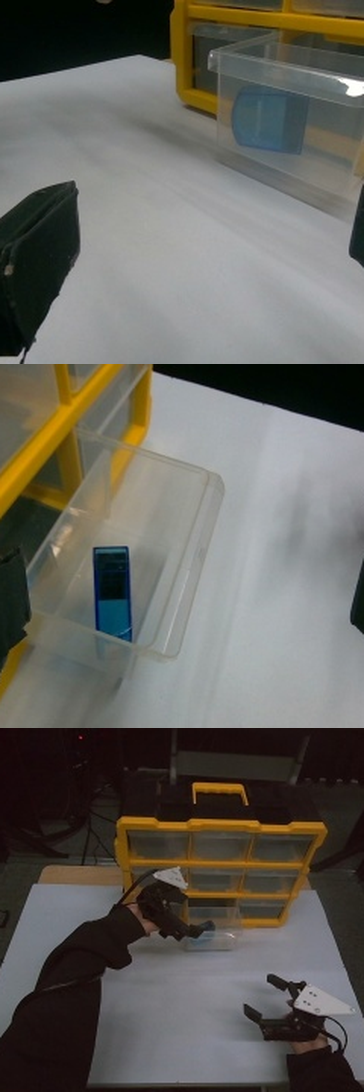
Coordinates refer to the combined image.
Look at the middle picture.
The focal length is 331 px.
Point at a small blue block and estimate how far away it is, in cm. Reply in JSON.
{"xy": [111, 592], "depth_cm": 19.6}
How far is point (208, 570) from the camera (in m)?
0.283
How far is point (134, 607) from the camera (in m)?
0.258
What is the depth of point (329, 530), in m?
0.322
